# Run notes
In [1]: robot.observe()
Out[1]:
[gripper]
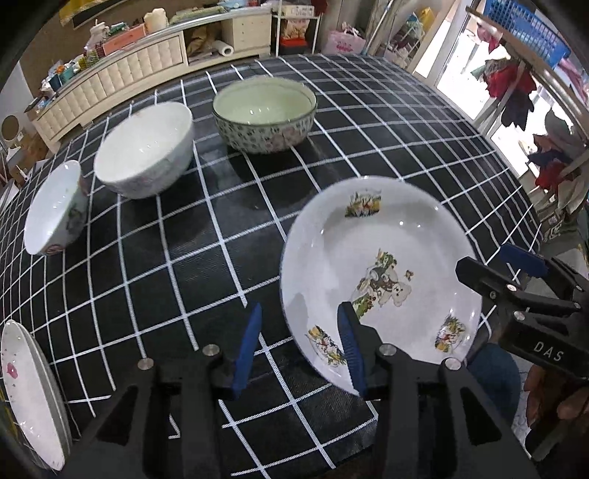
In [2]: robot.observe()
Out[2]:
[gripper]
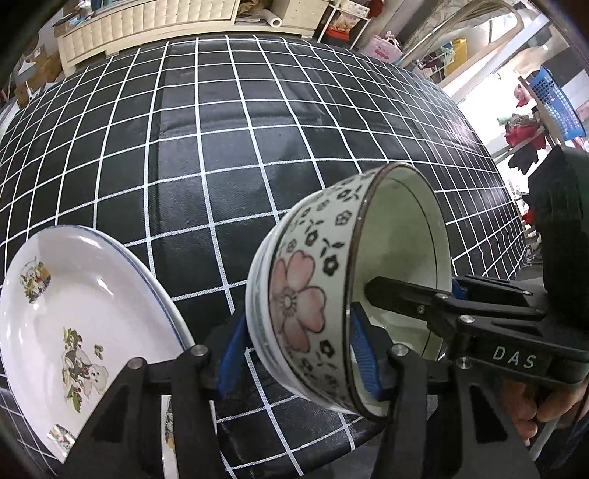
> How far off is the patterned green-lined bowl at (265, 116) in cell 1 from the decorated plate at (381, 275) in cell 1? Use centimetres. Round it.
22
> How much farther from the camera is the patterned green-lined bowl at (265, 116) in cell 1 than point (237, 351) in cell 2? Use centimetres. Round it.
15
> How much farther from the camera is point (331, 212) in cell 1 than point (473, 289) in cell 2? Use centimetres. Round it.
5
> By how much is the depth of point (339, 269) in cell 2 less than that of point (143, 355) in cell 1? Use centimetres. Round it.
8
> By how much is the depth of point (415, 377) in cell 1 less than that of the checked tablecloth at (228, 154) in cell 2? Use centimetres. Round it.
12
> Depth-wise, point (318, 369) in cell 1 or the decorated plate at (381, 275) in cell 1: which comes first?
point (318, 369) in cell 1
